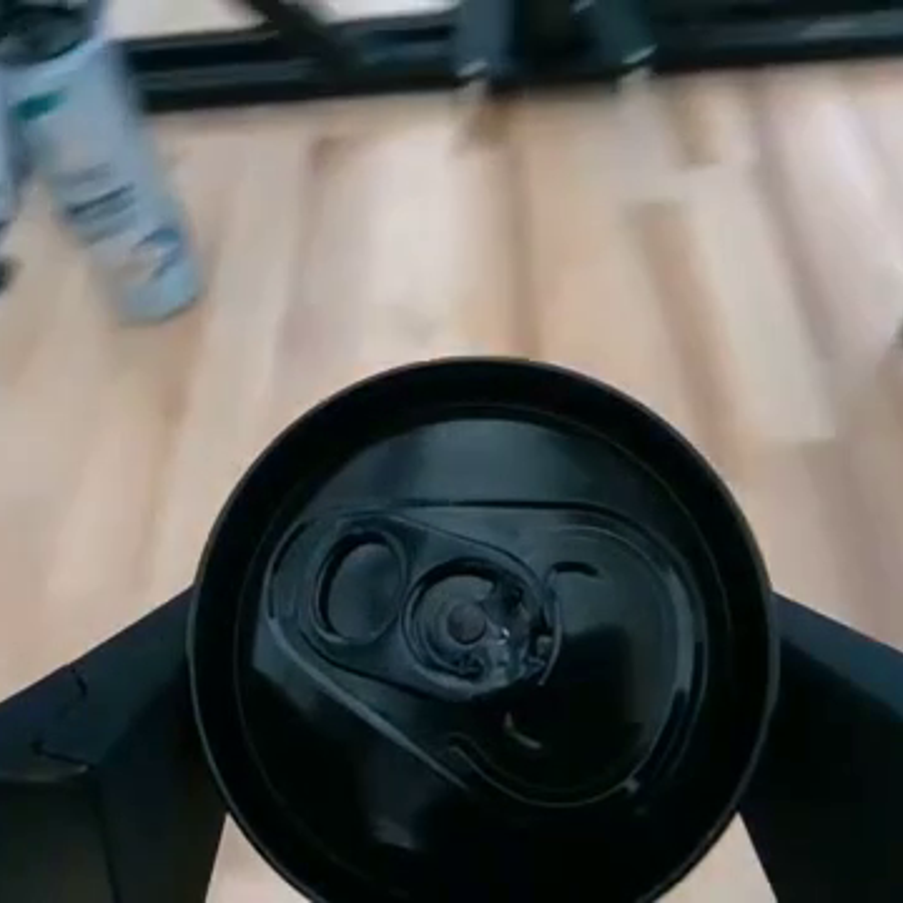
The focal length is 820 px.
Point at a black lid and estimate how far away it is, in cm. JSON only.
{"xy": [485, 643], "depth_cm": 7.6}
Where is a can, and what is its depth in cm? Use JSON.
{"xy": [76, 121], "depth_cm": 36.1}
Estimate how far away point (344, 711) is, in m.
0.076
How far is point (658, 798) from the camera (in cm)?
7.2
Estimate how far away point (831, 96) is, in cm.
52.3
